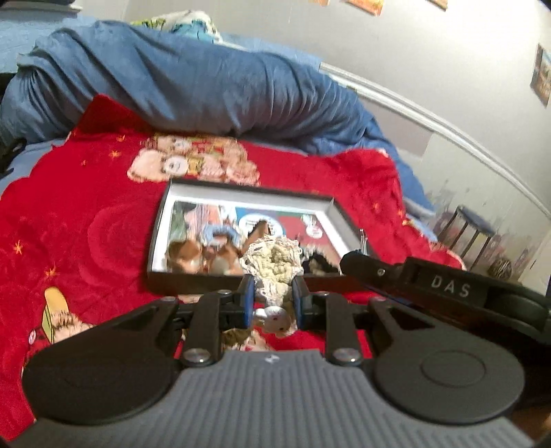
Operator: From where this photo was taken, how far away is the surface at (162, 309)?
A) 6.5 inches
B) 4.7 inches
C) 3.3 inches
D) 2.4 inches
Robot: C
Operator: how far away is the surface at (433, 79) from the camera in this shot
A) 40.8 inches
B) 28.3 inches
Robot: A
Operator: distance the surface at (425, 161) and the surface at (162, 309)
A) 36.5 inches
B) 61.0 inches
Robot: B
Operator: How much farther than the surface at (172, 238) is the surface at (399, 161) from the camera?
A) 18.9 inches
B) 35.8 inches
C) 9.9 inches
Robot: A
Operator: Give the depth of the surface at (150, 111) relative to the camera.
A) 47.7 inches
B) 100.5 inches
C) 22.6 inches
D) 10.7 inches
Robot: C
Operator: The surface at (425, 161) vs the surface at (175, 91): is the first one nearer the camera?
A) Yes
B) No
Robot: B
